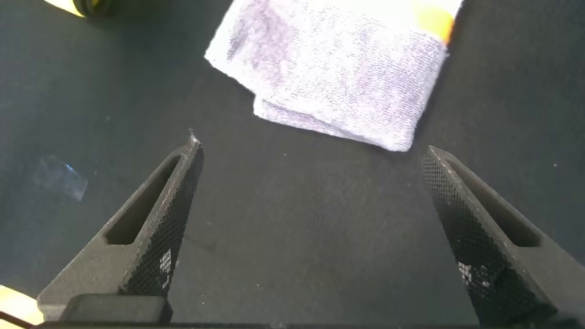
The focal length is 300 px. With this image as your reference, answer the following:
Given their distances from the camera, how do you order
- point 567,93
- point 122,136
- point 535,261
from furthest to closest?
point 122,136, point 567,93, point 535,261

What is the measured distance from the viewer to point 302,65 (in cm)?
23.2

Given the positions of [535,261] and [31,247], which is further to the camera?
[31,247]

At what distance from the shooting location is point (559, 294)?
64mm

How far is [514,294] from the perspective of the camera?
2.78 inches

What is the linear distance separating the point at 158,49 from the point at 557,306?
0.329 metres

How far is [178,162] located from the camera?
0.113 meters

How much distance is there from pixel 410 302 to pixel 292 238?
128 mm

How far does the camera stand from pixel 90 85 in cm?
30.2

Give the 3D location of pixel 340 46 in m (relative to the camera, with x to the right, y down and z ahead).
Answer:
(0.038, -0.093, 0.227)

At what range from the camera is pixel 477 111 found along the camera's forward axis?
0.260m

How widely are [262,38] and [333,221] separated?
0.172 metres

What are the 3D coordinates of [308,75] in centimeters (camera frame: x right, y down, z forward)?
(1.4, -7.2, 23.1)

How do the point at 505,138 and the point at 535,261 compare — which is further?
the point at 505,138

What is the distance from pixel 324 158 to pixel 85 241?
0.270 m

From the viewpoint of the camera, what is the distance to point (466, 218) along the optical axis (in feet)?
0.294

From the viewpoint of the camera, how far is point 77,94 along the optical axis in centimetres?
30.4

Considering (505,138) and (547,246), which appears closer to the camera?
(547,246)

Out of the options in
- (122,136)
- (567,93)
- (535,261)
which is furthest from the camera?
(122,136)

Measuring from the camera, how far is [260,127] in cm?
28.5

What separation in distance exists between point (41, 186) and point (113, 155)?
94 millimetres

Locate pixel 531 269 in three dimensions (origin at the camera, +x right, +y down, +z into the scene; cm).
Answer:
(5.7, 2.4, 6.9)

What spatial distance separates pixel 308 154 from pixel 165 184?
18.8cm
